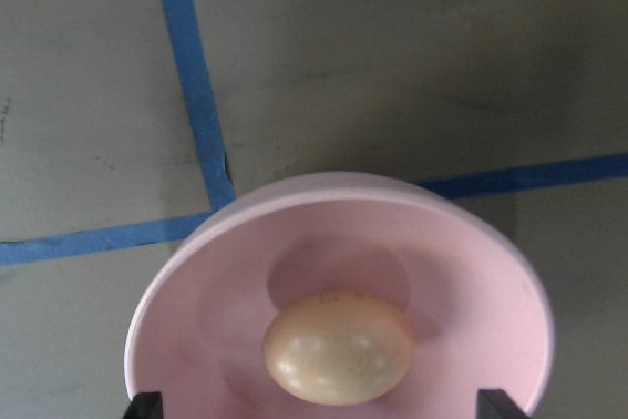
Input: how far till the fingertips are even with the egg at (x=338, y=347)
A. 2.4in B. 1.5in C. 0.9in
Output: C. 0.9in
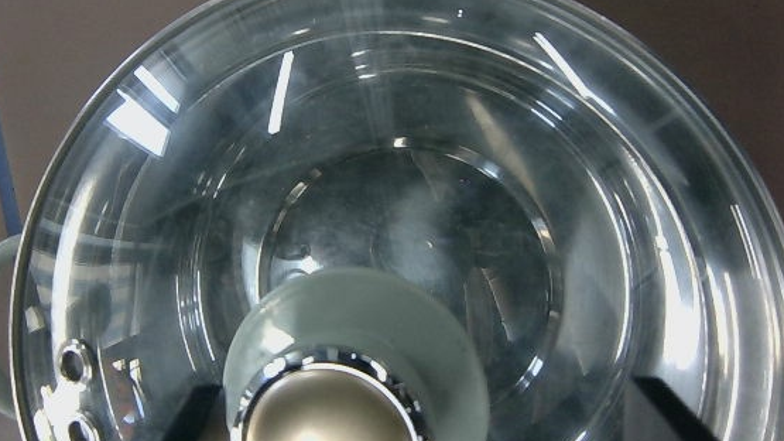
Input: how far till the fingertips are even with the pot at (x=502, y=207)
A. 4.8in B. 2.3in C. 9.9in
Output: A. 4.8in
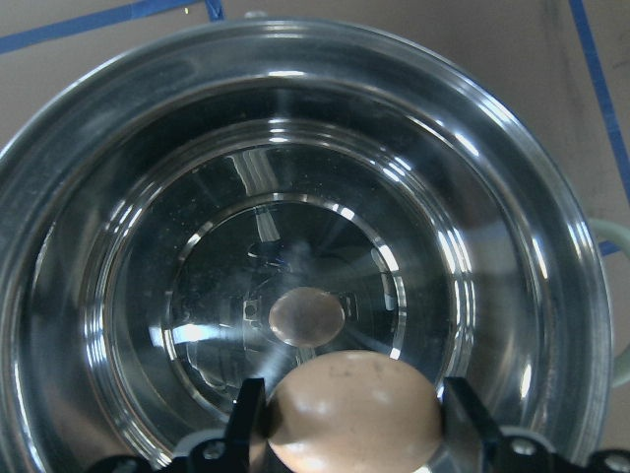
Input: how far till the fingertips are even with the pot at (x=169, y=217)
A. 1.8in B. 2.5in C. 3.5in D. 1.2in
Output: C. 3.5in
